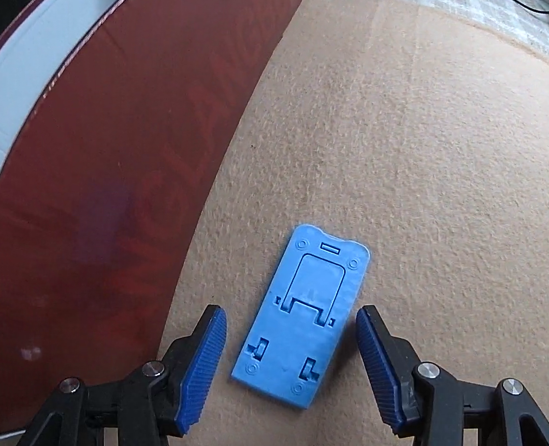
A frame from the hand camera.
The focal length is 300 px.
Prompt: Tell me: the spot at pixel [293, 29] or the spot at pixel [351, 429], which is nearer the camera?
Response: the spot at pixel [351, 429]

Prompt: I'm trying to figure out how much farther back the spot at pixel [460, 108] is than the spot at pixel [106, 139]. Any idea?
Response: approx. 2.6 inches

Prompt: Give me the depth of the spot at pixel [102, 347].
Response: approx. 3.6 inches

